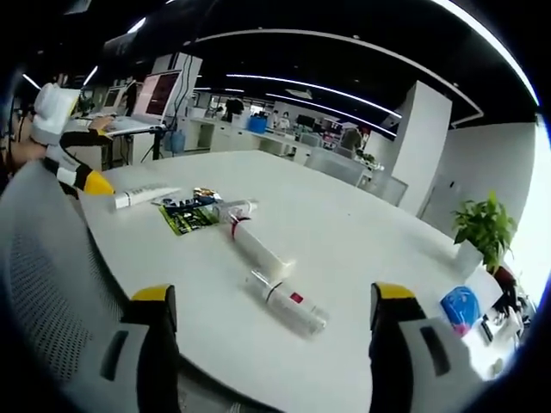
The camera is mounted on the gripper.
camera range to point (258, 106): 5.452 meters.
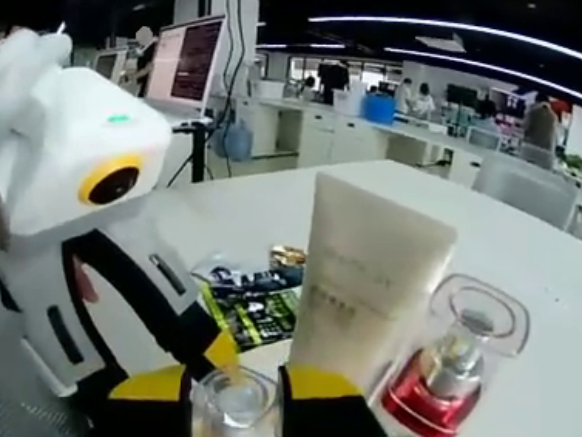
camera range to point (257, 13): 4.287 meters.
